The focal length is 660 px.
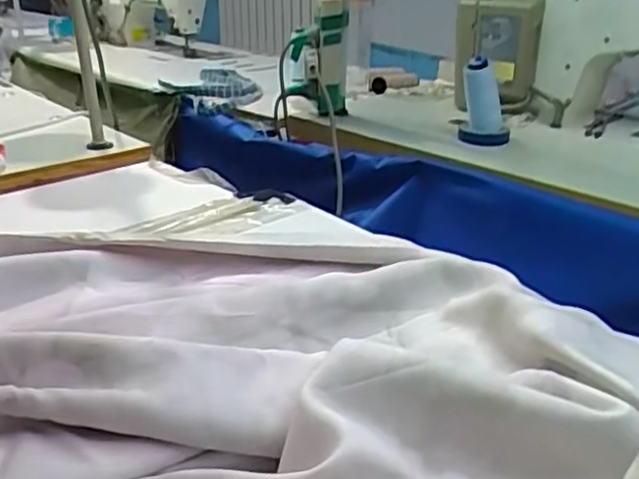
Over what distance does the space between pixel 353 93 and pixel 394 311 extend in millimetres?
851

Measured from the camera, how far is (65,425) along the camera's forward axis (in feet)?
1.191

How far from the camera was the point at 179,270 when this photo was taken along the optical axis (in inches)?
23.74

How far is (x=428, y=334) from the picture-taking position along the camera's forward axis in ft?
1.727

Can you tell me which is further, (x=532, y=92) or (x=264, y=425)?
(x=532, y=92)

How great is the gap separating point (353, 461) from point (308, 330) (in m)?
0.186

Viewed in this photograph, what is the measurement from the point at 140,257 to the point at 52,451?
0.952 ft

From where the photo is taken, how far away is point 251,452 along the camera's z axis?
1.211 ft

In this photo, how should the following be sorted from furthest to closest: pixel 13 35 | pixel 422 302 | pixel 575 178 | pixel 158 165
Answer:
1. pixel 13 35
2. pixel 575 178
3. pixel 158 165
4. pixel 422 302

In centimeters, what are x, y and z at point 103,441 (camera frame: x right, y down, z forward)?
(-11.8, 11.1, 36.0)

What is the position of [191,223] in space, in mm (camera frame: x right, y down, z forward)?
(-136, -17, 702)

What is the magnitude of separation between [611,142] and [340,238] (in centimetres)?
59.0

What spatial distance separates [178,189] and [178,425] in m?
0.494

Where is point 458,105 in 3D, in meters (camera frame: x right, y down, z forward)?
(0.244, -0.235, 1.153)

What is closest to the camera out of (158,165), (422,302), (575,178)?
(422,302)

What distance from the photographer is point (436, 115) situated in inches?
47.83

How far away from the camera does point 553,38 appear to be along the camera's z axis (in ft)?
3.691

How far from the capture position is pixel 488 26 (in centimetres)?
105.5

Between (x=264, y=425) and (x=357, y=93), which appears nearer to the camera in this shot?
(x=264, y=425)

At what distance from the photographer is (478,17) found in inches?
41.55

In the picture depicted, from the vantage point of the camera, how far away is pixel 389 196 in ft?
3.100

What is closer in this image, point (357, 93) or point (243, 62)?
point (357, 93)

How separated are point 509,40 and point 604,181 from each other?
271 millimetres
